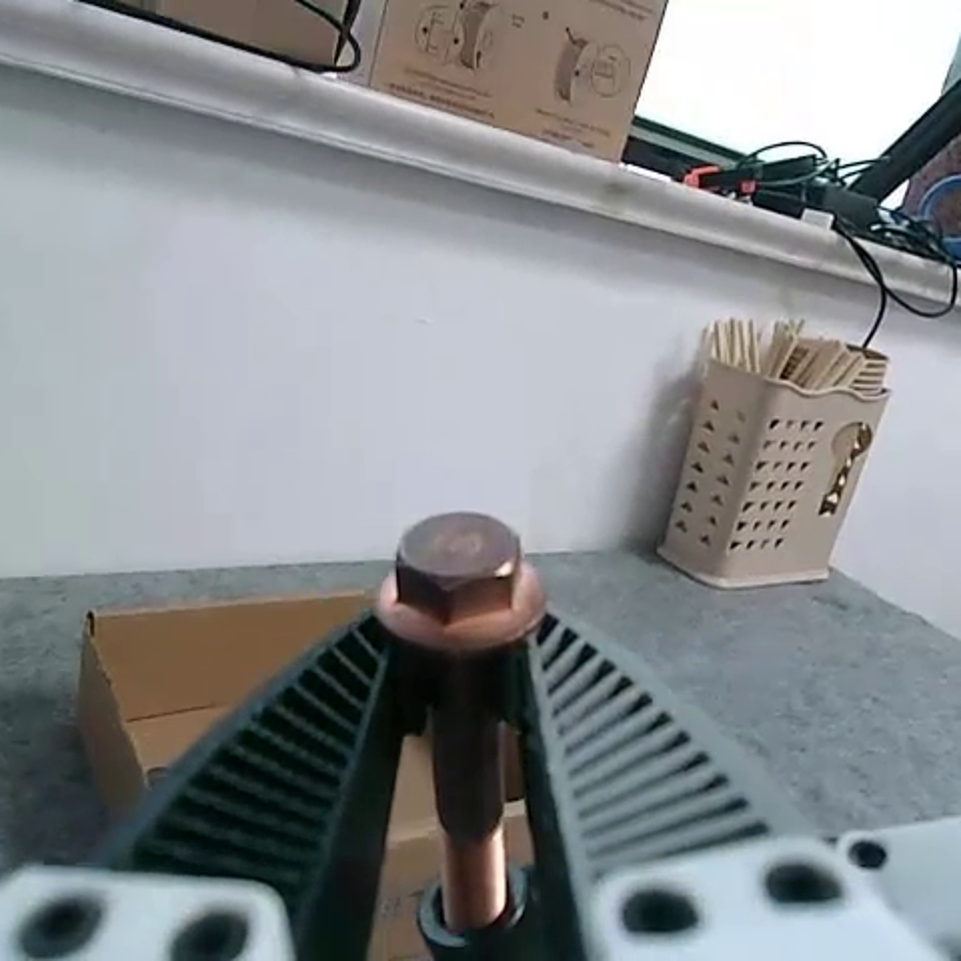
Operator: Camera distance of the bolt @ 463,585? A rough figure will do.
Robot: About 11 cm from the camera.
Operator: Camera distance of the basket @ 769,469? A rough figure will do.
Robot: About 66 cm from the camera.
